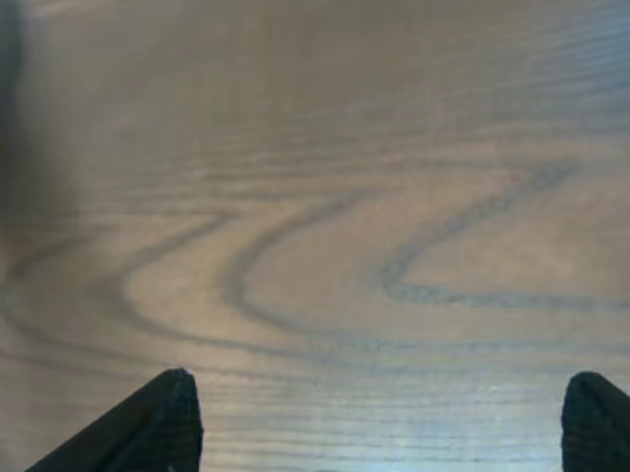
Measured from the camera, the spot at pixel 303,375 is 13.1 inches away.
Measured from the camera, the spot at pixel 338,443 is 12.4 inches away.
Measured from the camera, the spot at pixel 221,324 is 14.4 inches away.
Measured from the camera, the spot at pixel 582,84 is 11.2 inches away.
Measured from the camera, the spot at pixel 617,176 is 10.6 inches away.
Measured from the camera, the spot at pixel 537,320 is 10.9 inches away.
